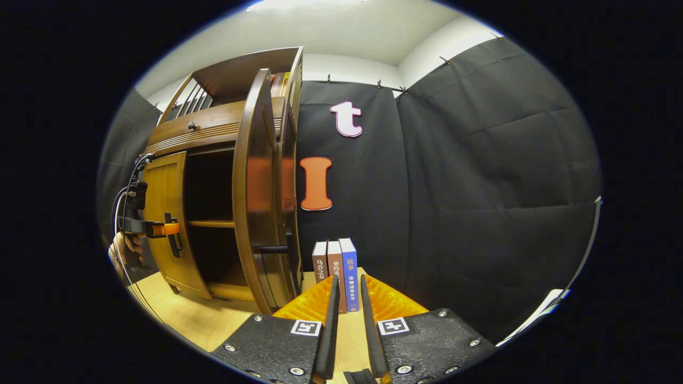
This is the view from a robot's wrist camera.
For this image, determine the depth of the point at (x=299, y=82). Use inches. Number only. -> 25.2
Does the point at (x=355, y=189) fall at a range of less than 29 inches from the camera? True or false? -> False.
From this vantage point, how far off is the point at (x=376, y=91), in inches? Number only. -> 42.5
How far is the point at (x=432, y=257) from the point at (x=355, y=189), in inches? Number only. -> 25.2
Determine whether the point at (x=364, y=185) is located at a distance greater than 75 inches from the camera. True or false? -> False.
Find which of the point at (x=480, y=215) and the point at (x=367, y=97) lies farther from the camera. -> point at (x=367, y=97)
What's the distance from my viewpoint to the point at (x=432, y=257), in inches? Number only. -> 31.9
